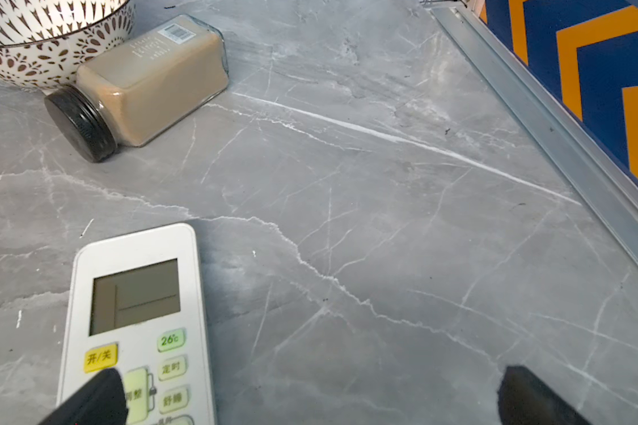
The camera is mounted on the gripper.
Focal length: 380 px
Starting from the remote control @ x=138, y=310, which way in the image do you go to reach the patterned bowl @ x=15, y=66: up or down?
Up.
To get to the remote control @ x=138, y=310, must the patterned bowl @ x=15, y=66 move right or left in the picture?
Right.
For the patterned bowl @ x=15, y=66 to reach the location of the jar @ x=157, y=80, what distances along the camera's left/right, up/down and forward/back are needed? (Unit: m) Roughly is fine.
Right 0.08 m / down 0.01 m / forward 0.01 m.
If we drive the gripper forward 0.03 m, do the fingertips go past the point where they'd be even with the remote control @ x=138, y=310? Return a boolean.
False
